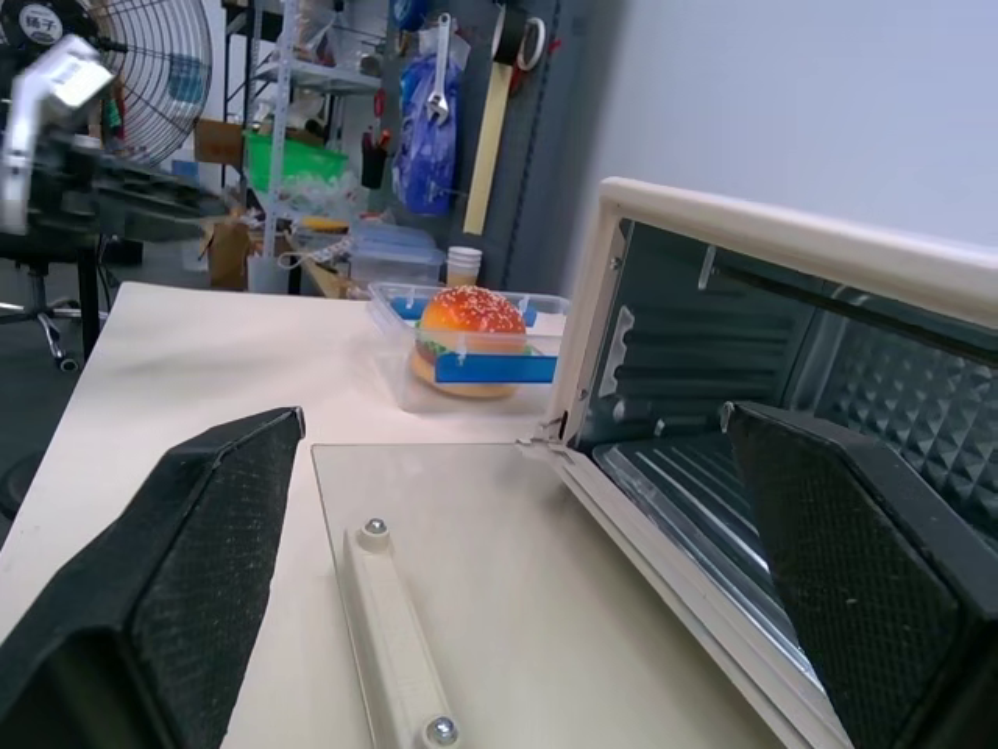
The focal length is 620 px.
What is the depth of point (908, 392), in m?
0.389
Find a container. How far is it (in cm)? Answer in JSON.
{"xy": [518, 365], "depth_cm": 47.9}
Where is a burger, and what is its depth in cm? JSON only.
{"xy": [470, 320], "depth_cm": 49.6}
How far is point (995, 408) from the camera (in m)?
0.344
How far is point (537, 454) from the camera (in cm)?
37.4
